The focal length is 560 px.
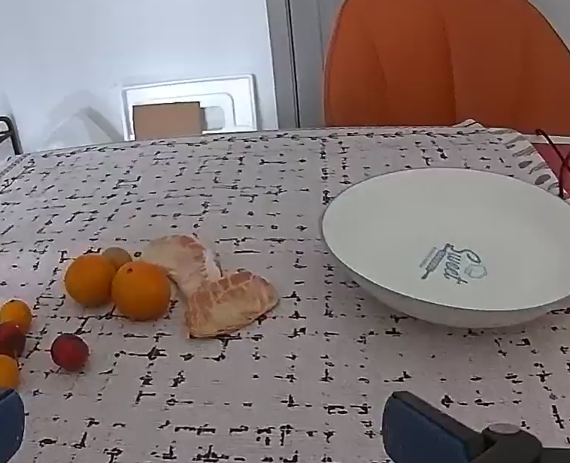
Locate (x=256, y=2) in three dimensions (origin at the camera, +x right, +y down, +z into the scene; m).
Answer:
(-0.074, -0.752, 1.740)

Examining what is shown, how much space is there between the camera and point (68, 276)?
0.386m

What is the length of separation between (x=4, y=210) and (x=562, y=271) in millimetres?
539

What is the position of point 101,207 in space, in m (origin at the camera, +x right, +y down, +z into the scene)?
(-0.180, -0.025, 0.537)

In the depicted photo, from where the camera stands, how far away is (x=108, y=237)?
0.472 metres

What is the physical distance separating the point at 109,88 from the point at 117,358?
5.719ft

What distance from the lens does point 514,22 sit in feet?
2.911

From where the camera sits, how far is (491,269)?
1.304 feet

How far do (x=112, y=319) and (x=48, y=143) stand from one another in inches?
61.33

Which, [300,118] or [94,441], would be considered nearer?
[94,441]

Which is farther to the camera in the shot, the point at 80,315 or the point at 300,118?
the point at 300,118

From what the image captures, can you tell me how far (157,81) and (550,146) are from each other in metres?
1.539

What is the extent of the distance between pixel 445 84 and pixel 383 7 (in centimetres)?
16.8

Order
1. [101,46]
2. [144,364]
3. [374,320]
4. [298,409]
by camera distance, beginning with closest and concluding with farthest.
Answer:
[298,409] → [144,364] → [374,320] → [101,46]

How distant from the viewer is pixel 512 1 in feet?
2.944

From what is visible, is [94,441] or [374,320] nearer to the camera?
[94,441]

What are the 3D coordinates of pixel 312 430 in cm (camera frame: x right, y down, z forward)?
(1.6, 10.3, 28.1)

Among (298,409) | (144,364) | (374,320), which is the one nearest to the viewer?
(298,409)

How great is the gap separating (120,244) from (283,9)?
1484 mm

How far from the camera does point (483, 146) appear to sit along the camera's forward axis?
60.7cm

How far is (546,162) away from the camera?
0.548 meters

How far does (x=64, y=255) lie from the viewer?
0.451m

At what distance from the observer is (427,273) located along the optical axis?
397 millimetres
